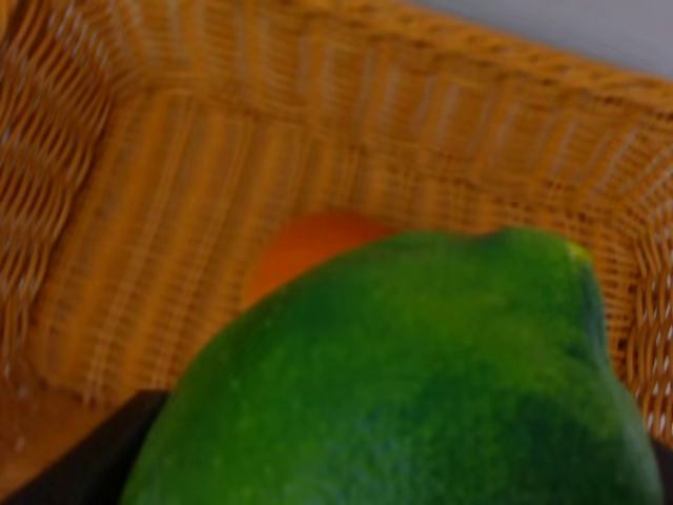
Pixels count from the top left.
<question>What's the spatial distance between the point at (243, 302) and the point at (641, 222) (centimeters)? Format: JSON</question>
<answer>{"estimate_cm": 16.8}</answer>
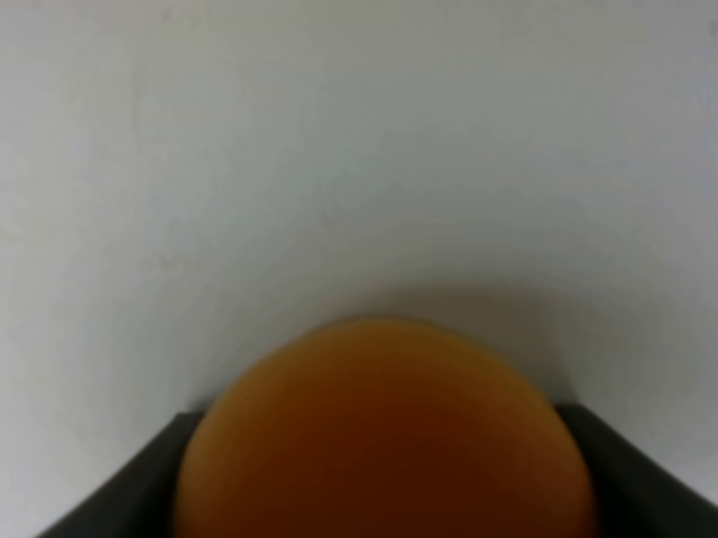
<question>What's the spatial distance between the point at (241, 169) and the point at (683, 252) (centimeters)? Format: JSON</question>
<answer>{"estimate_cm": 7.7}</answer>
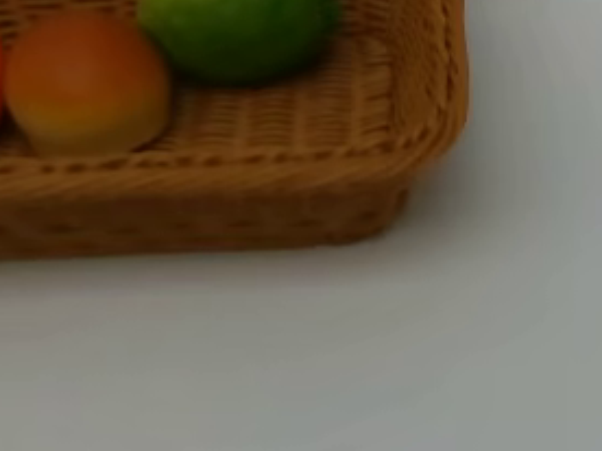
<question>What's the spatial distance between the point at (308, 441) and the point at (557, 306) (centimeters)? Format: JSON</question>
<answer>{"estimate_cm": 11.2}</answer>
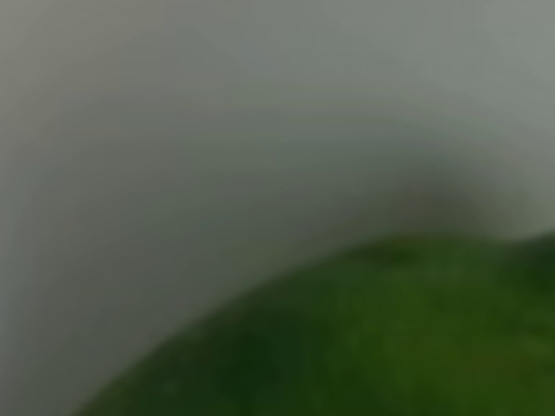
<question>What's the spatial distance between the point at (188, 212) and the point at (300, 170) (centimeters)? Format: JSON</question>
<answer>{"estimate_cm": 1.2}</answer>
